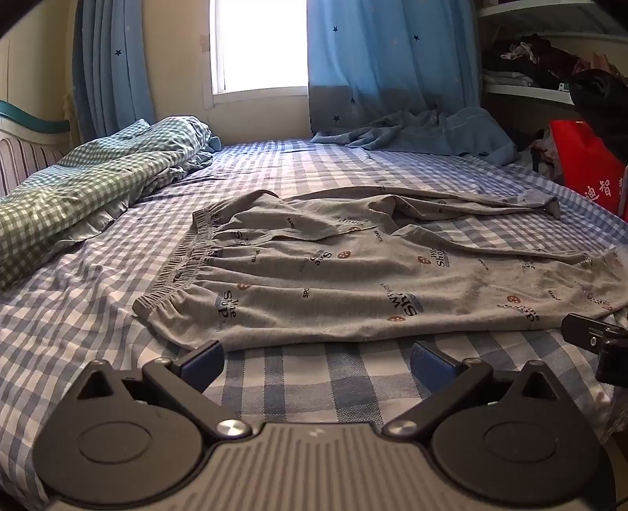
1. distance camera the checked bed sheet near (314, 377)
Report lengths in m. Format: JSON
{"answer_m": 0.202}
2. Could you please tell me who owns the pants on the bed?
Sorry, the photo can't tell me that.
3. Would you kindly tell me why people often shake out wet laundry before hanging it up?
Shaking it out helps loosen wrinkles so that it dries smoother.
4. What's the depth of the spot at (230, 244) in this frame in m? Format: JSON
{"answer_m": 0.378}
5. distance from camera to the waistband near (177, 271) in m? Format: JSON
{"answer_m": 0.328}
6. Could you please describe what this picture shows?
A robot gripper faces a pair of grey printed pants laid out on a bed with a blue and white checked sheet, with blue curtains and a bright window behind.
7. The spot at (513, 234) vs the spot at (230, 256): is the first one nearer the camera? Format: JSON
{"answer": false}
